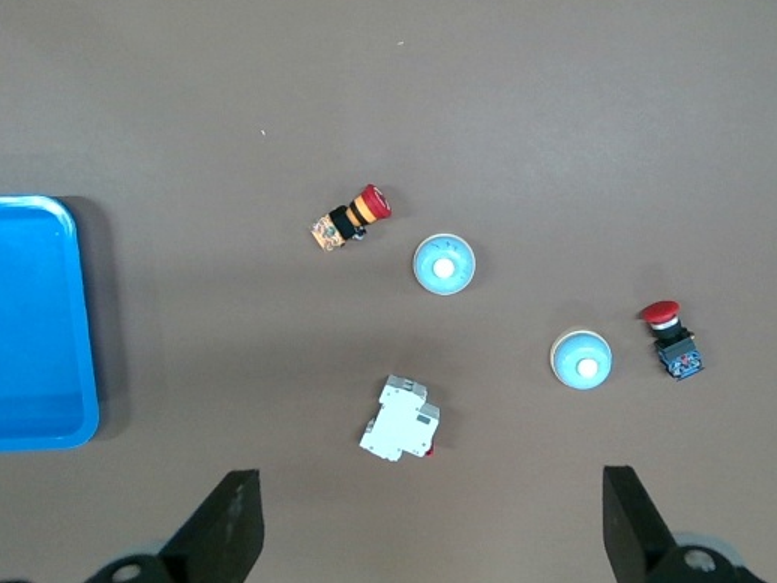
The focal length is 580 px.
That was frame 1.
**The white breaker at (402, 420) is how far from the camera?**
roughly 596 mm

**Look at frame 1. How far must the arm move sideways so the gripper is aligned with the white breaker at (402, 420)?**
left: 54 mm

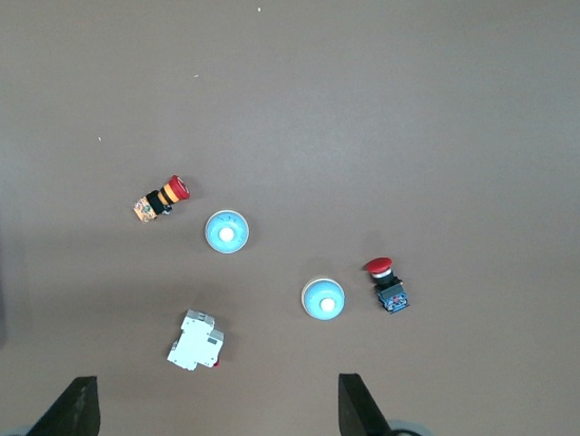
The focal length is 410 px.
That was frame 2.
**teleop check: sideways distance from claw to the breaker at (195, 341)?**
left: 57 mm

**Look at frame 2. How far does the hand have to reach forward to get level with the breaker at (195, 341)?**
roughly 418 mm

